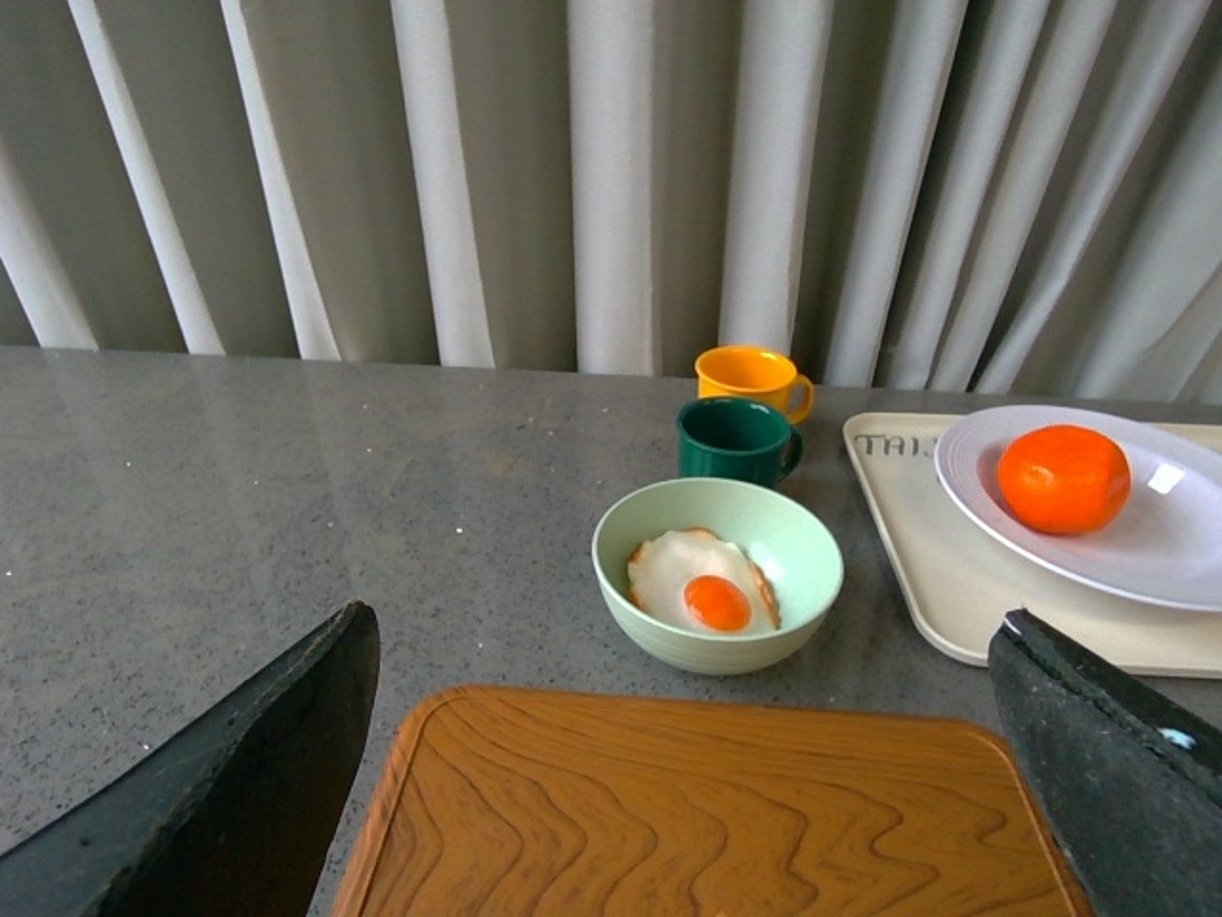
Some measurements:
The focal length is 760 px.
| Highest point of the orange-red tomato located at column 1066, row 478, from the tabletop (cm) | 5.9 |
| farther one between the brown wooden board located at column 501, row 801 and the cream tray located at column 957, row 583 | cream tray |
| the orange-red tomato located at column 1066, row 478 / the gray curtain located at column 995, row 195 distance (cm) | 24.1 |
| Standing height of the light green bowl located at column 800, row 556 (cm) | 4.9 |
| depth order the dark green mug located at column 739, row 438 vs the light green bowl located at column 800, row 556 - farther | dark green mug |
